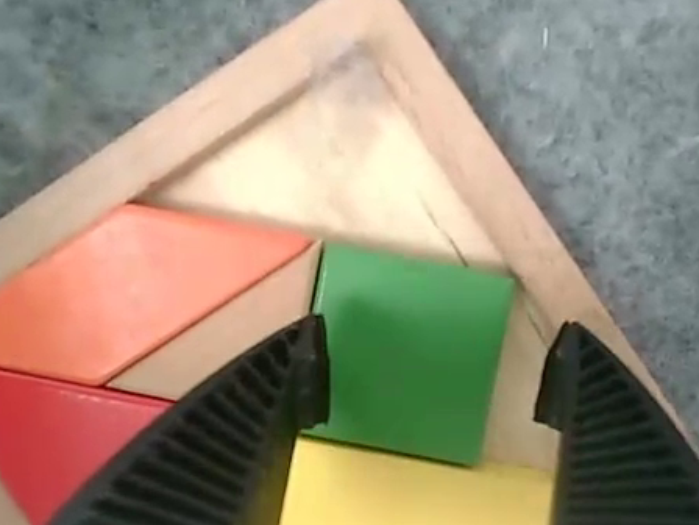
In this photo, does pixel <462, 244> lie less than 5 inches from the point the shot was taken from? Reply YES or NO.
NO.

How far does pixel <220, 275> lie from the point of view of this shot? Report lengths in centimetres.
That's 15.3 centimetres.

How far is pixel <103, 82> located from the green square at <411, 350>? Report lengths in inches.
They're about 3.5 inches apart.

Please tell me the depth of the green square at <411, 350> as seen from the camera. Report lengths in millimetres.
Looks like 147 millimetres.

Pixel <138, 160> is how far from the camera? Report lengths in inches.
About 6.0 inches.

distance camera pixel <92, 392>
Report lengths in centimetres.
The depth is 15.7 centimetres.

